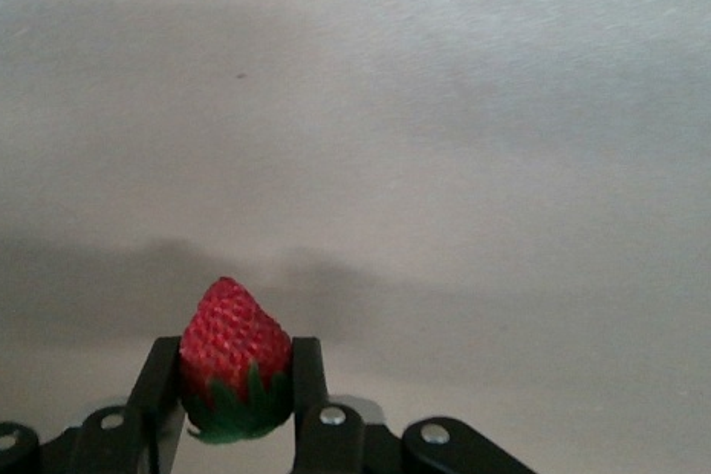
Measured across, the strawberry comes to 3 cm.
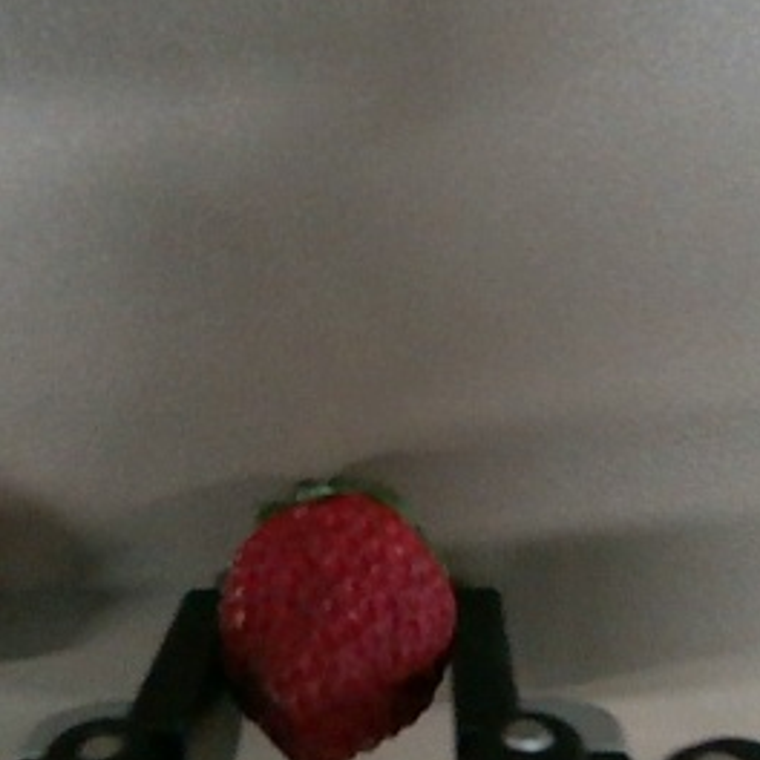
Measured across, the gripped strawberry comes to 3 cm.
